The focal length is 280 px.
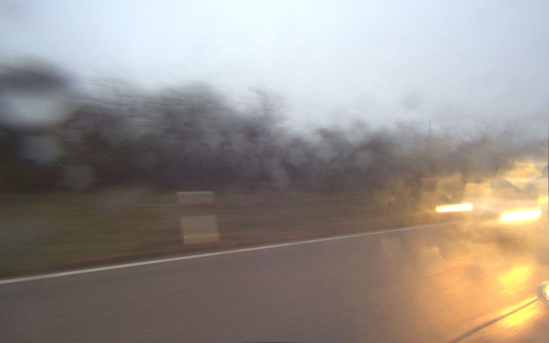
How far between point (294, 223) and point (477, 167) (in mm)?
18236

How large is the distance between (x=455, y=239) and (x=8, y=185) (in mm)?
11007

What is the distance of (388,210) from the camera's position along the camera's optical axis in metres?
11.7

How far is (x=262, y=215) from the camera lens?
8984 mm

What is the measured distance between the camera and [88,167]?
8.18m

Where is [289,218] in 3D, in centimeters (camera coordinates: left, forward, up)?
(-43, 926, -142)

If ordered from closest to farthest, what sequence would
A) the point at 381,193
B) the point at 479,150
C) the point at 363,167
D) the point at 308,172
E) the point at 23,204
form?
the point at 23,204
the point at 308,172
the point at 381,193
the point at 363,167
the point at 479,150

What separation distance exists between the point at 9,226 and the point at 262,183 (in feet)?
23.3

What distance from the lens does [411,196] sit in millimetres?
14097

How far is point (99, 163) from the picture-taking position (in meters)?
8.23

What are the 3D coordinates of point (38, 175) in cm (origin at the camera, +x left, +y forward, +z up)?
(645, 762, -6)

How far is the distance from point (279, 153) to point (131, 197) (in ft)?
19.8

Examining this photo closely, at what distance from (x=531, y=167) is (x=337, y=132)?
812 inches

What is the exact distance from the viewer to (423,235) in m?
6.96

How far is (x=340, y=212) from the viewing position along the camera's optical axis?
10.5m

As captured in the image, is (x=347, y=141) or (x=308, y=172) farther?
(x=347, y=141)

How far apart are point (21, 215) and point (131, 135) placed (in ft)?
12.0

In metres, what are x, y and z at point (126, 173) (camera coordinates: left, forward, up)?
(4.70, 8.81, 0.00)

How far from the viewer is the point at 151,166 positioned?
9009 millimetres

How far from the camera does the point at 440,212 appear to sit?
11179 mm

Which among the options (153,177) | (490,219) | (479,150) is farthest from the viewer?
(479,150)

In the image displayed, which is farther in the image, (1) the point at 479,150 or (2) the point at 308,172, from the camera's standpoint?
(1) the point at 479,150

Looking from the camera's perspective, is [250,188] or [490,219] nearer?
[490,219]
